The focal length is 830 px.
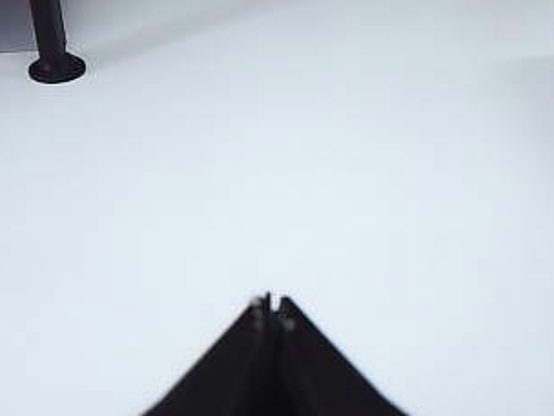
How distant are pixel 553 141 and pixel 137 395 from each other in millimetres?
219

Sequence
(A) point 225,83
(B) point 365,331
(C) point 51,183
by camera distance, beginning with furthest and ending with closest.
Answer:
(A) point 225,83 > (C) point 51,183 > (B) point 365,331

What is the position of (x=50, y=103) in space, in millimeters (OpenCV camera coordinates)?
(-110, -51, 400)

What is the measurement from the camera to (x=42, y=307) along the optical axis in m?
0.29

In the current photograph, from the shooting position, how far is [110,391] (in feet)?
0.85

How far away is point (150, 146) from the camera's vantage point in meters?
0.37

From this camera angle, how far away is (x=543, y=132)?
0.38 m

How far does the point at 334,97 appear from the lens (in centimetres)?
40.4

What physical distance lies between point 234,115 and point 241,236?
0.09 meters

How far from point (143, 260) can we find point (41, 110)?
0.414 ft

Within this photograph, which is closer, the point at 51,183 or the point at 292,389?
the point at 292,389

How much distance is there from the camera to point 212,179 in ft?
1.14

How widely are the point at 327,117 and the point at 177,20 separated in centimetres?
13.7

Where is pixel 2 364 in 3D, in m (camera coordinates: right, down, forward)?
(-0.087, 0.049, 0.267)

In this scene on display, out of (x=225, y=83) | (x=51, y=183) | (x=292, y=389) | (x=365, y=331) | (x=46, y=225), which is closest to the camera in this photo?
(x=292, y=389)

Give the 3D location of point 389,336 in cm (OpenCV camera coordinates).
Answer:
(3.7, 4.2, 27.5)

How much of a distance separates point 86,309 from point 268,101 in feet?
0.51

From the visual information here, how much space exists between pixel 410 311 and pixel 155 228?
103 millimetres

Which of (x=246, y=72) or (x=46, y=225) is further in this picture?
(x=246, y=72)

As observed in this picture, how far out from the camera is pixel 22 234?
1.046 ft

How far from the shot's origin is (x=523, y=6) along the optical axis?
0.49m

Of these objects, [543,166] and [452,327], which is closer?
[452,327]

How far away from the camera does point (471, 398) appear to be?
0.26 meters
